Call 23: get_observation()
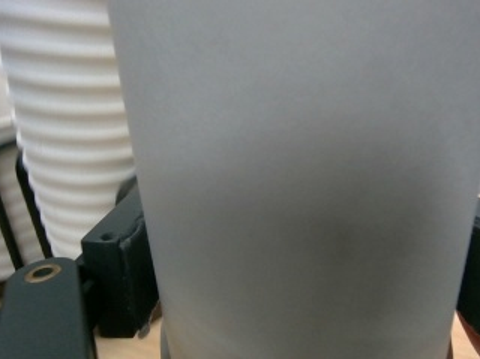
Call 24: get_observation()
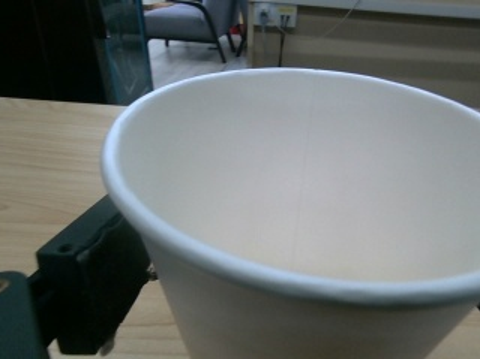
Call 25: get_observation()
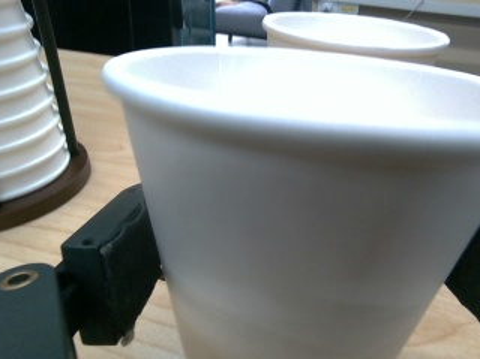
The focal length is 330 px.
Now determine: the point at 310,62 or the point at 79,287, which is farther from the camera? The farther one is the point at 310,62.
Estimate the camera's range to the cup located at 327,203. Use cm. It's about 4.8 cm away.
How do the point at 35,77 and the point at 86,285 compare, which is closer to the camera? The point at 86,285 is nearer.
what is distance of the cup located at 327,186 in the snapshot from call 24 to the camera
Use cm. 10.7 cm, roughly.
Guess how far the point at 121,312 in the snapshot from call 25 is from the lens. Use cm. About 7.1 cm from the camera.
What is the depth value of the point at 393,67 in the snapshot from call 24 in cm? About 134.9 cm.
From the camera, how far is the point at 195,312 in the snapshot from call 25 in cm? 7.3 cm or so.
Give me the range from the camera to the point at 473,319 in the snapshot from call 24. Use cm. Its depth is about 14.9 cm.
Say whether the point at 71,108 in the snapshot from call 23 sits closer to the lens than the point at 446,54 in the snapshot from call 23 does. No
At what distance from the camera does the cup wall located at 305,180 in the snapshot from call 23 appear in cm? Depth: 4.5 cm.
